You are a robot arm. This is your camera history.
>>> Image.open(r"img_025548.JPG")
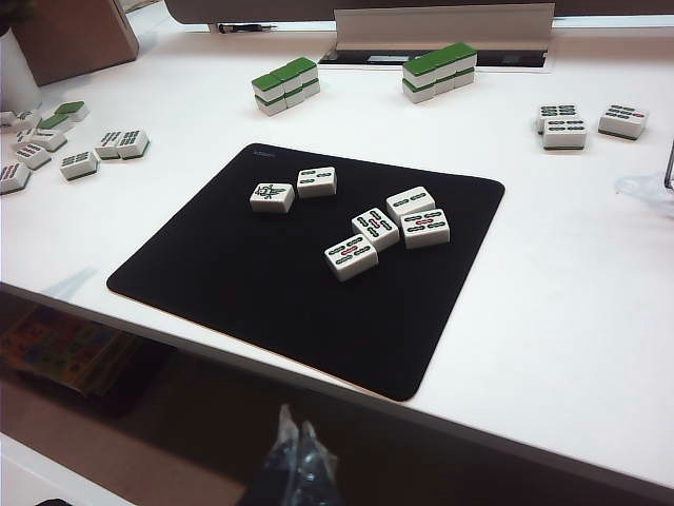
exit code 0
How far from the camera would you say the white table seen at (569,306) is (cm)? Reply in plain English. Its depth is about 41 cm.
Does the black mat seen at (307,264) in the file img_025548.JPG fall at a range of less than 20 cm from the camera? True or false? False.
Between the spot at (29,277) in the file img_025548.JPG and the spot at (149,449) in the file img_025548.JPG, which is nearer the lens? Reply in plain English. The spot at (29,277) in the file img_025548.JPG, by the look of it.
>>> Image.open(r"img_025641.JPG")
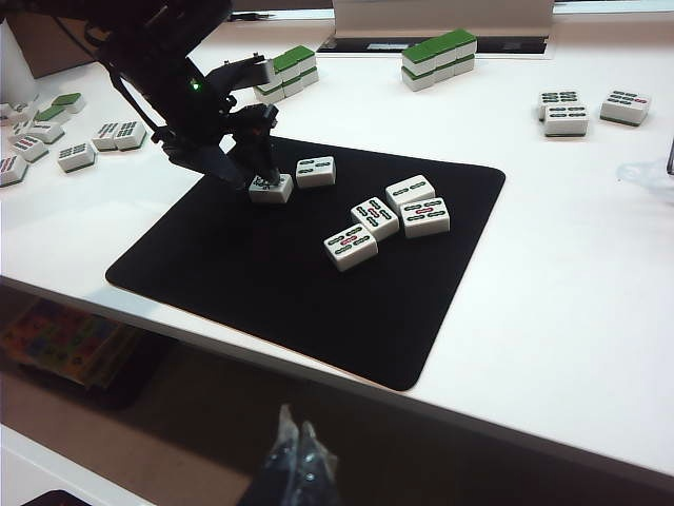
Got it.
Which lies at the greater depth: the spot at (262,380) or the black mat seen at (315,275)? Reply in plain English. The spot at (262,380) is more distant.
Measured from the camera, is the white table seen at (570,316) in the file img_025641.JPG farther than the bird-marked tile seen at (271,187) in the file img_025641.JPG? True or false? False.
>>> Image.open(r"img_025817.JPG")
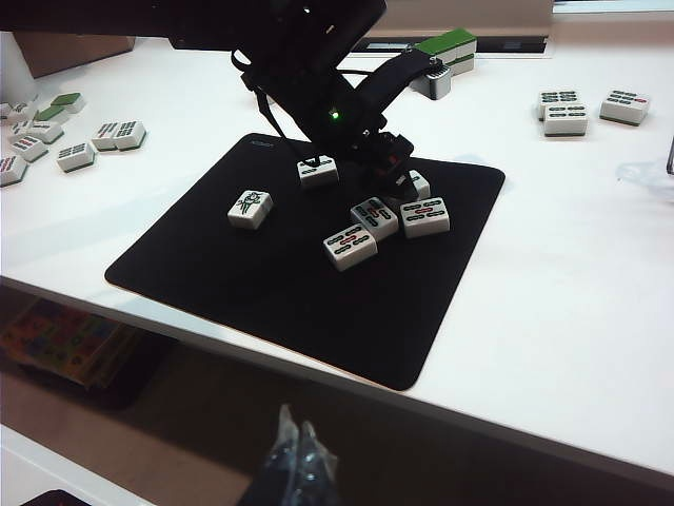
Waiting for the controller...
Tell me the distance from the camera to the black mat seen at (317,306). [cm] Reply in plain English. Approximately 45 cm.
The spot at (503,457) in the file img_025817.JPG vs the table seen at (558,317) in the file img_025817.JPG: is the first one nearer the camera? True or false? False.
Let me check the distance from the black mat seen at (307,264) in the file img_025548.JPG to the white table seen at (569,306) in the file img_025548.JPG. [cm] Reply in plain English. 25 cm
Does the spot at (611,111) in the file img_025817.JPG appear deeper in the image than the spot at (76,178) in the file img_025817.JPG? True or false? False.
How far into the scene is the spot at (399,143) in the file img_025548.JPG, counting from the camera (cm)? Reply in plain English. Its depth is about 63 cm.
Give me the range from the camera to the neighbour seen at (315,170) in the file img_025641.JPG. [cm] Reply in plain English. Depth: 56 cm.
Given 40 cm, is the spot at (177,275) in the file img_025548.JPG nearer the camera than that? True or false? False.
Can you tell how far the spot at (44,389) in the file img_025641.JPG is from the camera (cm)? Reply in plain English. The spot at (44,389) in the file img_025641.JPG sits about 145 cm away.
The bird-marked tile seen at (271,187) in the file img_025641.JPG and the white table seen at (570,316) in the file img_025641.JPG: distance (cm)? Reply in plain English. Somewhere around 34 cm.
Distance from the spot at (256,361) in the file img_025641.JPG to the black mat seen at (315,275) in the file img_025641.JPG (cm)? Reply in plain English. ~10 cm
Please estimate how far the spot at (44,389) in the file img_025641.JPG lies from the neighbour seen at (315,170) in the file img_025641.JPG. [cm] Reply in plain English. About 134 cm, straight-line.
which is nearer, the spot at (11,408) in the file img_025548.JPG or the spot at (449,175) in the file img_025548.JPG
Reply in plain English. The spot at (449,175) in the file img_025548.JPG is closer.
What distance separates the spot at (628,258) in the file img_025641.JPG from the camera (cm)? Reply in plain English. The depth is 42 cm.
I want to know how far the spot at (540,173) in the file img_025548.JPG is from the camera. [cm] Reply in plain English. Estimated at 54 cm.
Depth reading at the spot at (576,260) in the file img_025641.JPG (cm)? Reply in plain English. The depth is 43 cm.
